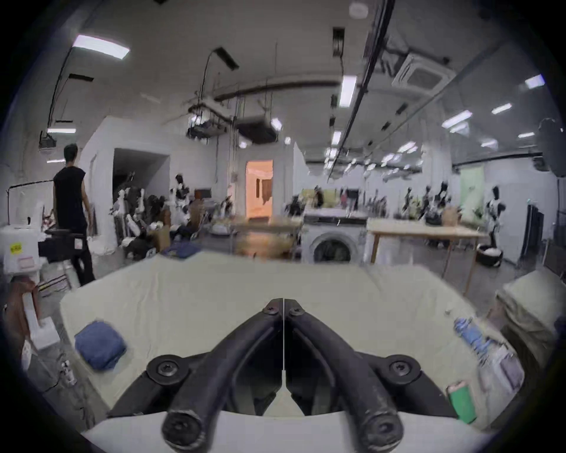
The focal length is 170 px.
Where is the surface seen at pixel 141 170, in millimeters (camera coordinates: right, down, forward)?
(-4922, -1960, 4235)

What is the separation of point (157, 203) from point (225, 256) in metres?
3.981

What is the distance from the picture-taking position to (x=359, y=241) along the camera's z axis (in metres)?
1.388

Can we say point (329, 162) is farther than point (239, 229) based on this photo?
Yes

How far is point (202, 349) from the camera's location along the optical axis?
14.74 inches

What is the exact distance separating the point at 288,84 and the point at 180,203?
3.813 metres

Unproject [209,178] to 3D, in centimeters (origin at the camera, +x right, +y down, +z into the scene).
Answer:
(-279.8, -183.1, 582.1)

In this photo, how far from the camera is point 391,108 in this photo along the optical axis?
5.161 meters

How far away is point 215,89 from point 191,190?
3860 millimetres

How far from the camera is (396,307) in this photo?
1.790ft

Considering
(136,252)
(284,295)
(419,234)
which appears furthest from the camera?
(136,252)

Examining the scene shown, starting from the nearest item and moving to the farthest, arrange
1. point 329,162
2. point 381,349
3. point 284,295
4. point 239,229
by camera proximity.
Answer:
point 381,349
point 284,295
point 239,229
point 329,162

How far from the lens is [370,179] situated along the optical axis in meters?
7.228

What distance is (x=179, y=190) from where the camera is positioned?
3345mm

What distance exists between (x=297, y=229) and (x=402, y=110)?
8159mm

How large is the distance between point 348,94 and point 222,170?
16.208 feet

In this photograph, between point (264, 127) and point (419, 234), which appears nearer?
point (419, 234)

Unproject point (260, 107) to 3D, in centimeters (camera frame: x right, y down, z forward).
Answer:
(-101.8, -543.8, 636.7)

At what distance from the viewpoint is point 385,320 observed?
0.487 metres

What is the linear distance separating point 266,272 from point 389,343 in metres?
0.719

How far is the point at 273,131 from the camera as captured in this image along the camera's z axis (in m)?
5.612

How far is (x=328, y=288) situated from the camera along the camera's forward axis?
0.760m

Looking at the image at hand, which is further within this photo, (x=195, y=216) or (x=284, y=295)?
(x=195, y=216)
